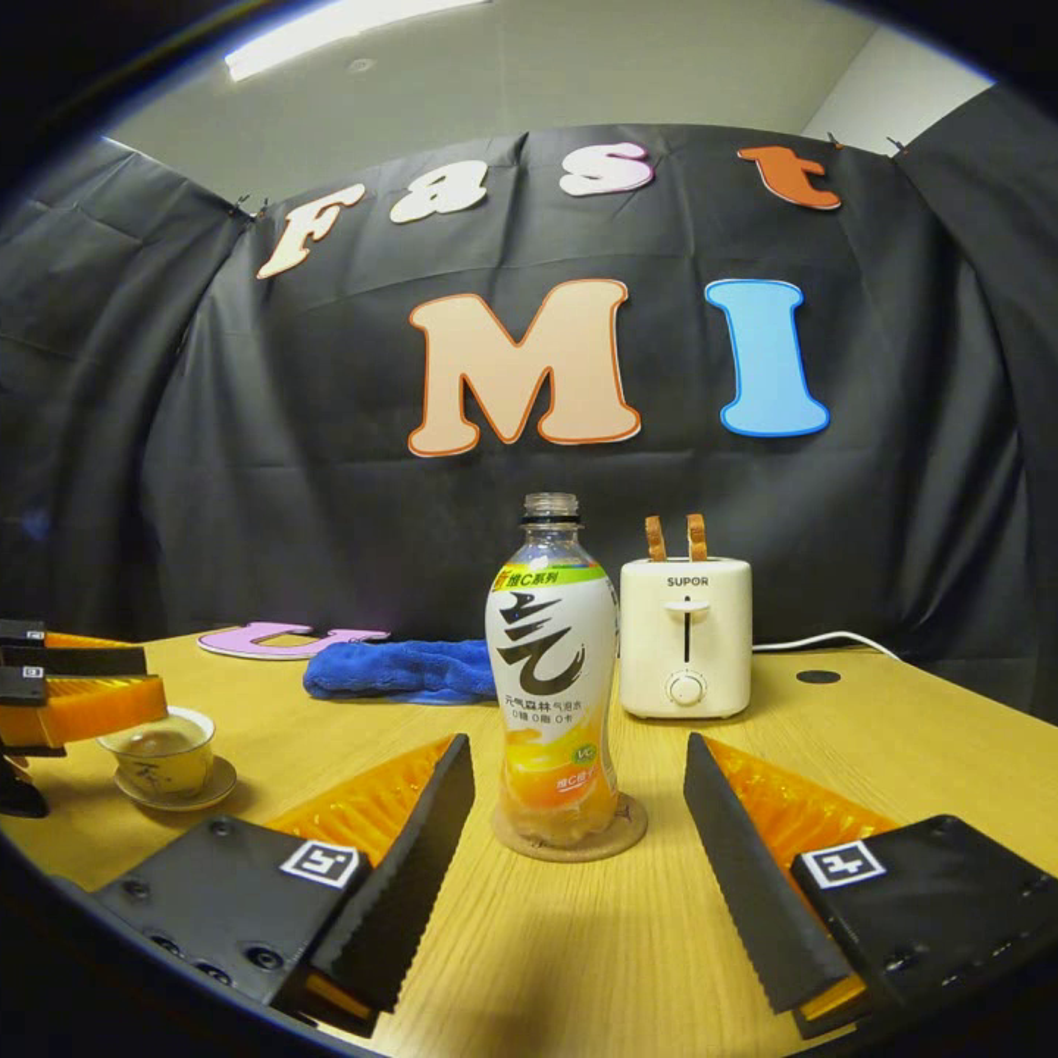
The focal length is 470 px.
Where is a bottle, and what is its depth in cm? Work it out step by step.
Position in the image: (553, 592)
Edges: (493, 670), (613, 669)
Size in the image = √((613 - 493)² + (670 - 669)²) = 120 px
Physical size ≈ 5.6 cm
Distance = focal length × physical size / size in the image = 470 × 5.6 / 120 = 21.9 cm
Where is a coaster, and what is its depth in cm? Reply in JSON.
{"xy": [625, 832], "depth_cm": 23.4}
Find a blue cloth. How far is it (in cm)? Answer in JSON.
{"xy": [435, 673], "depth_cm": 47.9}
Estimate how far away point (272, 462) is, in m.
0.83
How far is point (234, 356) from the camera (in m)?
0.87
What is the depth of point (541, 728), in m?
0.20
